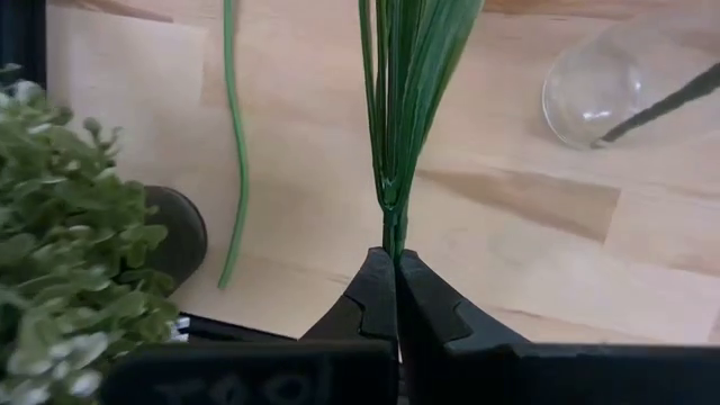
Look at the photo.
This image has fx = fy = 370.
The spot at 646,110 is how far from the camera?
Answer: 0.195 m.
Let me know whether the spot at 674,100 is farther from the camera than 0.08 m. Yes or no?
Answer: Yes.
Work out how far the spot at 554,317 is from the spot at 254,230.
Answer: 0.196 m.
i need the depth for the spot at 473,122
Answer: 0.206 m.
